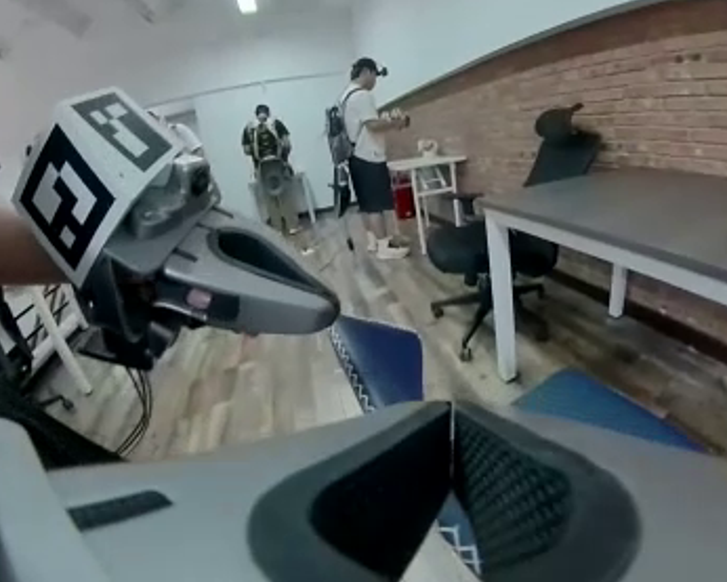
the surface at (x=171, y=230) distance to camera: 17.4 centimetres
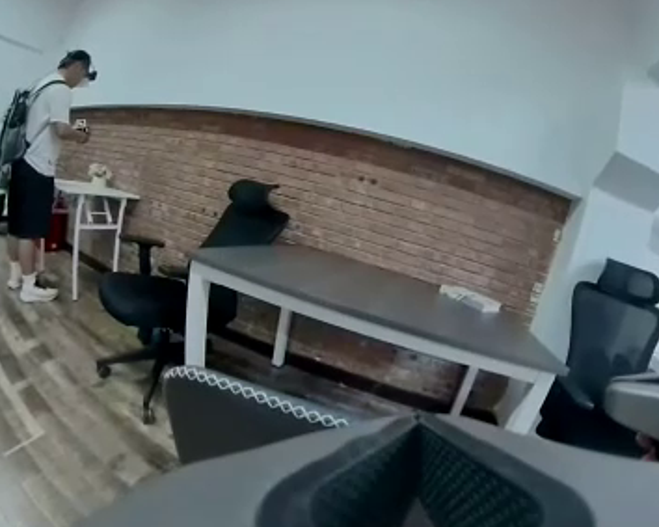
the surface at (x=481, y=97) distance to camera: 112.1 centimetres
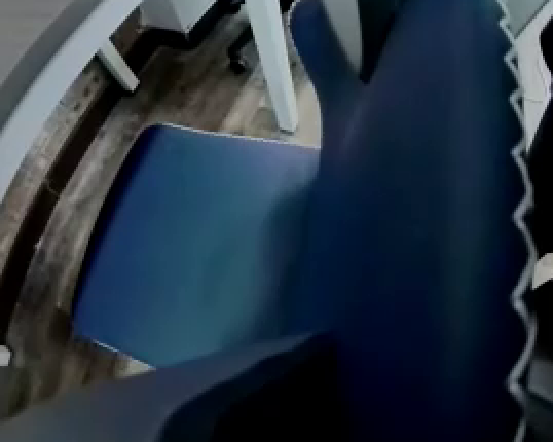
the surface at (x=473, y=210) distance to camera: 6.2 centimetres
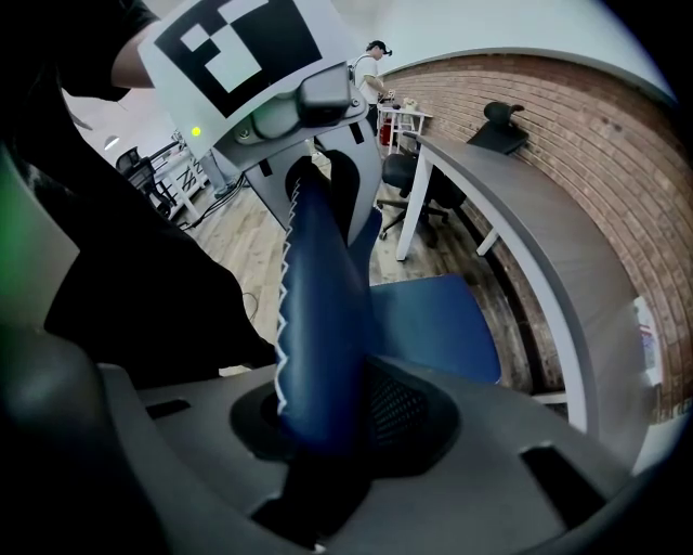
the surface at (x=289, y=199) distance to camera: 11.1 centimetres
